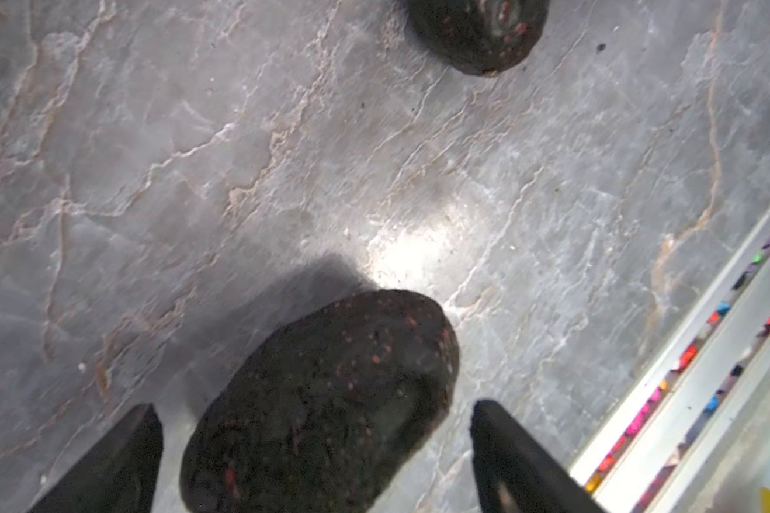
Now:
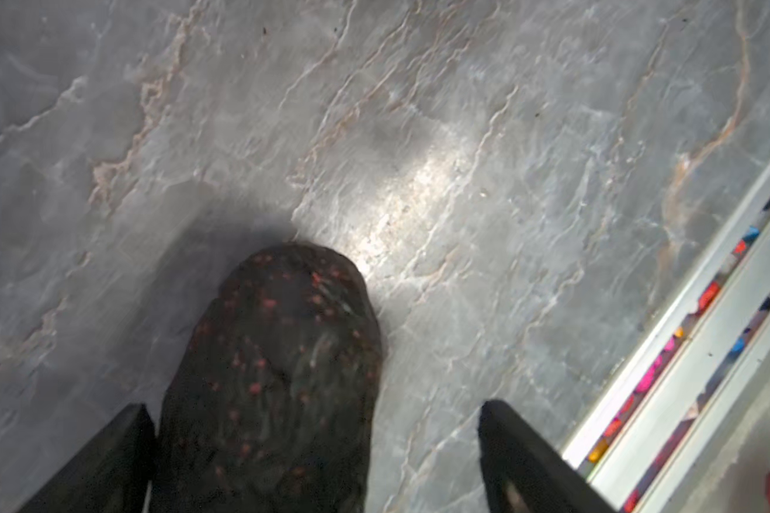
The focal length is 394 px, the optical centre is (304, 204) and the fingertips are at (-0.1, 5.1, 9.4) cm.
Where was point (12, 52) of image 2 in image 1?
[187, 100]
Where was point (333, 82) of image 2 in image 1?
[408, 147]
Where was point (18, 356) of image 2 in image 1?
[153, 330]
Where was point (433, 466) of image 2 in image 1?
[458, 472]
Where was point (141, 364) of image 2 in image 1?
[241, 349]
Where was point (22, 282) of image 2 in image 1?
[165, 271]
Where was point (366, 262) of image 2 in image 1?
[420, 290]
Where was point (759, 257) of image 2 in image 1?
[730, 328]
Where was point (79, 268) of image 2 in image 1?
[208, 266]
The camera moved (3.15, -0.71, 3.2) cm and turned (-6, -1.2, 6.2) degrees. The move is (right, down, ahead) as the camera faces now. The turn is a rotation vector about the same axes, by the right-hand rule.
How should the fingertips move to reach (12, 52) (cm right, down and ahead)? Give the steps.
Same point in image 1: (187, 100)
Lens distortion: small
Corrected for the turn = (187, 100) rotated by (6, 1.2, -6.2) degrees = (179, 69)
Shift in x = 179 − 12 = 167 px
Pixels from centre = 179 − 304 = -125 px
Depth = (focal length × move right − pixels from centre × move ahead) ÷ shift = (394 × 3.15 − (-125) × 3.2) ÷ 167 = (1241.1 − (-400)) ÷ 167 = 1641.1 ÷ 167 = 9.8 cm
Right of the camera ≈ -7.3 cm
Down from the camera ≈ -3.5 cm
From the fingertips = (right, down, depth) − fingertips = (-7.3, -3.5, 9.8) − (-0.1, 5.1, 9.4) = (-7.2, -8.6, 0.4) cm
Would the fingertips close on that exact spot? no
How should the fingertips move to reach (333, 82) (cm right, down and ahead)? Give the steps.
Same point in image 1: (408, 147)
Lens distortion: small
Corrected for the turn = (408, 147) rotated by (6, 1.2, -6.2) degrees = (410, 92)
Shift in x = 410 − 333 = 77 px
Pixels from centre = 410 − 304 = 106 px
Depth = (focal length × move right − pixels from centre × move ahead) ÷ shift = (394 × 3.15 − 106 × 3.2) ÷ 77 = (1241.1 − 339.2) ÷ 77 = 901.9 ÷ 77 = 11.7 cm
Right of the camera ≈ 0.9 cm
Down from the camera ≈ -3.4 cm
From the fingertips = (right, down, depth) − fingertips = (0.9, -3.4, 11.7) − (-0.1, 5.1, 9.4) = (1.0, -8.5, 2.3) cm
Would the fingertips close on that exact spot? no
